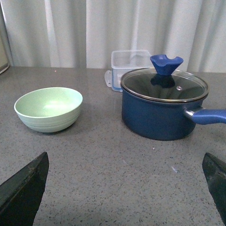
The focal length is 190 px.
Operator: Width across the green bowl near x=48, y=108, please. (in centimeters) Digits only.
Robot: 12.4
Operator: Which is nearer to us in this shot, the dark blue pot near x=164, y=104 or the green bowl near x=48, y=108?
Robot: dark blue pot
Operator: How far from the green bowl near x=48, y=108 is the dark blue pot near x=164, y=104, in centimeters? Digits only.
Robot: 26.2
